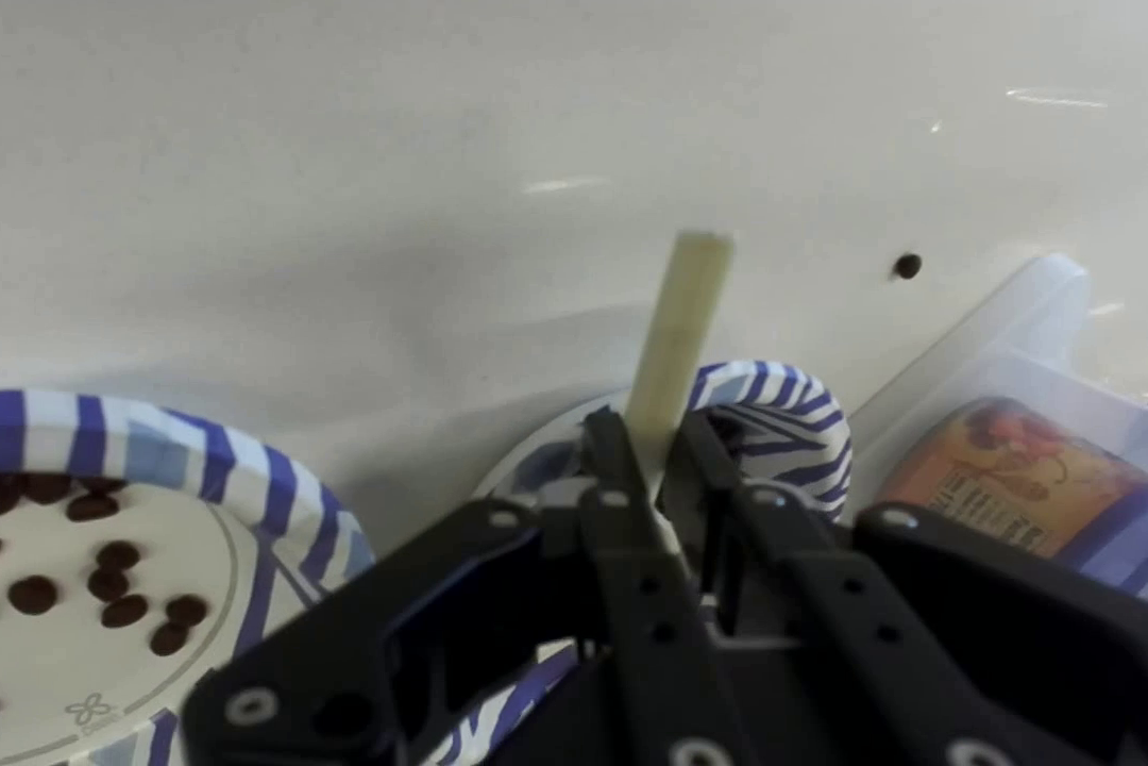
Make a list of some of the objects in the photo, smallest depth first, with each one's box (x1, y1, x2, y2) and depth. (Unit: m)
- dark brown bean: [24, 473, 72, 505]; 0.150 m
- dark brown bean: [66, 495, 119, 522]; 0.156 m
- dark brown bean: [7, 576, 58, 615]; 0.162 m
- dark brown bean: [96, 540, 141, 570]; 0.166 m
- dark brown bean: [87, 568, 130, 602]; 0.169 m
- dark brown bean: [101, 595, 148, 628]; 0.176 m
- dark brown bean: [165, 595, 208, 627]; 0.185 m
- dark brown bean: [149, 622, 189, 656]; 0.187 m

